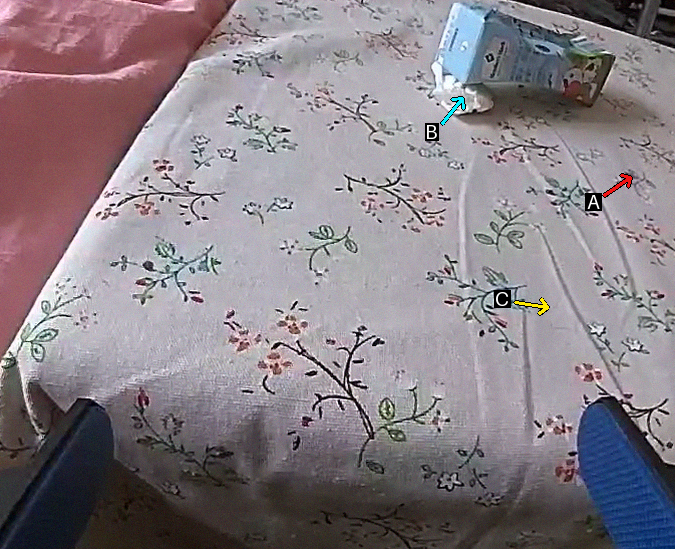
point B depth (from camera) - 15 inches
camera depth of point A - 14 inches
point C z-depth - 10 inches
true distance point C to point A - 6 inches
